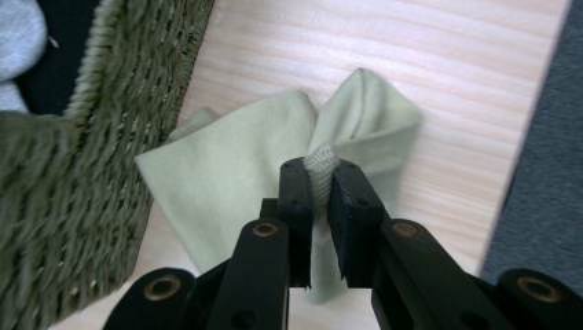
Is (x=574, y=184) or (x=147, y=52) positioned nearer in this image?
(x=147, y=52)

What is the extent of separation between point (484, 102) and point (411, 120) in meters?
0.04

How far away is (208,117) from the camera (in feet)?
0.55

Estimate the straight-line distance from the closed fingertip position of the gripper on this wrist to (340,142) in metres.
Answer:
0.03

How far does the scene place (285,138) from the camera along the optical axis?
0.480 ft

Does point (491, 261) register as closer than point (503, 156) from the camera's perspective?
No

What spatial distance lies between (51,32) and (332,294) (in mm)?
215

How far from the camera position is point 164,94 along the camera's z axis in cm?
15.4

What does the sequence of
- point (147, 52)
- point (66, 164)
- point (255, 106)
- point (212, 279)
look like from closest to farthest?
point (212, 279) < point (66, 164) < point (147, 52) < point (255, 106)

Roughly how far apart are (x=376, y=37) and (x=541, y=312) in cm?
14.3

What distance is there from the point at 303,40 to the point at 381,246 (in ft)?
0.42

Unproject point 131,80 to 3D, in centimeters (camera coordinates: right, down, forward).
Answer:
(-6.8, -3.6, 12.7)

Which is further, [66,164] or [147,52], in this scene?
[147,52]

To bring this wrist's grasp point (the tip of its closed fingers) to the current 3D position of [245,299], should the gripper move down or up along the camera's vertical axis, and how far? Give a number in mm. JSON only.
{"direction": "down", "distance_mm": 17}

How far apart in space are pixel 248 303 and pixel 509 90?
16.7cm

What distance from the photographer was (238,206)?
0.453 ft

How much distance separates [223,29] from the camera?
0.556 ft

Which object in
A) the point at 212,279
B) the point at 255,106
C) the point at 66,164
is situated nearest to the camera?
the point at 212,279

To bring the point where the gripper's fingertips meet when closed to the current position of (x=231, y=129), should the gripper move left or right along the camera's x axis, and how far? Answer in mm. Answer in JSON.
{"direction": "left", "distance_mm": 39}

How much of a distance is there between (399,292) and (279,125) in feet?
0.34

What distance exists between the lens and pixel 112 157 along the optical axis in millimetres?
132

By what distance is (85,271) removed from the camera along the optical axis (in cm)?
14.0

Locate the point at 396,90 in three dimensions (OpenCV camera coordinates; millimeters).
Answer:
(56, -39, 157)

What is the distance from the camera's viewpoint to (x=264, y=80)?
6.57 inches

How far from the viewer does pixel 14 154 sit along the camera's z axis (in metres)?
0.09

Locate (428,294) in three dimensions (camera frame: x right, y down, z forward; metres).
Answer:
(0.024, 0.023, 0.052)

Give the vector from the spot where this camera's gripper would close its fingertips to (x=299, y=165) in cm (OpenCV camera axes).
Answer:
(-0.6, -0.6, 0.2)
